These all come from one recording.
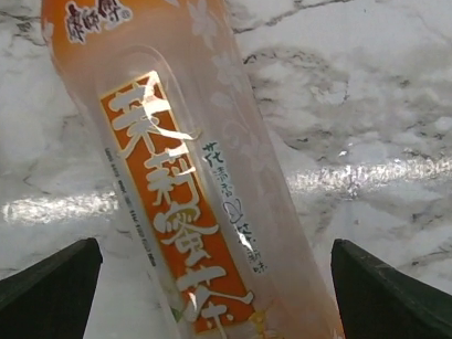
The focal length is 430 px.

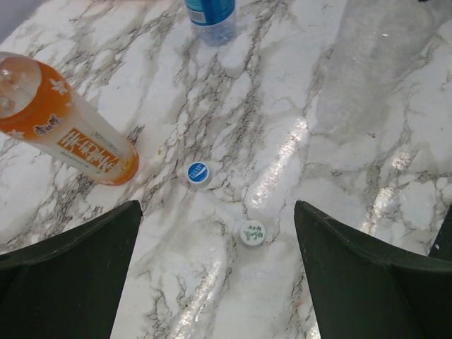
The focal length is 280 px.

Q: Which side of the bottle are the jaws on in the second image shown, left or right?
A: right
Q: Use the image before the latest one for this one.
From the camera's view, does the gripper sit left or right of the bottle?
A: right
